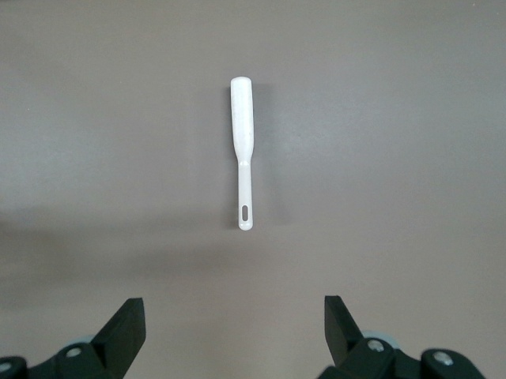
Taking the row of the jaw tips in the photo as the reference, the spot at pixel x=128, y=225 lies above it.
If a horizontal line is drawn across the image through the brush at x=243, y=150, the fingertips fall below it.
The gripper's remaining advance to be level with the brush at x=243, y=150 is 41 centimetres.
